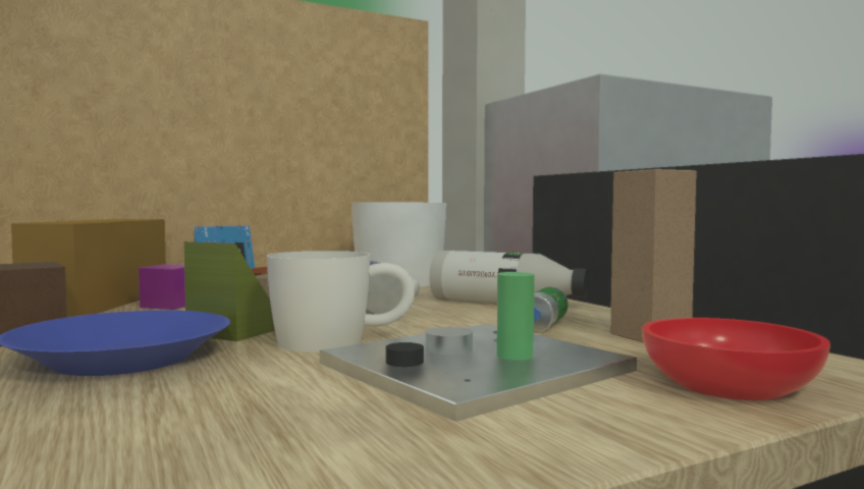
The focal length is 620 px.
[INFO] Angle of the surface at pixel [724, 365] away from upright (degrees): 13°
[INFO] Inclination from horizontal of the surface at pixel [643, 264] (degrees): 90°
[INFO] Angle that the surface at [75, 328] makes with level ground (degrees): 35°
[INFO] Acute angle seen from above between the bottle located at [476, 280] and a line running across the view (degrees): 25°
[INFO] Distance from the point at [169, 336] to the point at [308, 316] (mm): 119 mm
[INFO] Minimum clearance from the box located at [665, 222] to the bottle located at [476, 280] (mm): 97 mm
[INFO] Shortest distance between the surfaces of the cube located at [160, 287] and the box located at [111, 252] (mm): 26 mm
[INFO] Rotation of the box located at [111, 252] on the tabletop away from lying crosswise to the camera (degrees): 88°
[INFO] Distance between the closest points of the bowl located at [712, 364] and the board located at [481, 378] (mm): 11 mm
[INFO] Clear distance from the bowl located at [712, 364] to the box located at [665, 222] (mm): 57 mm
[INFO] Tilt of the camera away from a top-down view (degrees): 86°
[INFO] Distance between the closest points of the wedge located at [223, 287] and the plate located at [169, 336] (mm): 5 mm
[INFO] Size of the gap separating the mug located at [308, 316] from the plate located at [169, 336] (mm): 32 mm
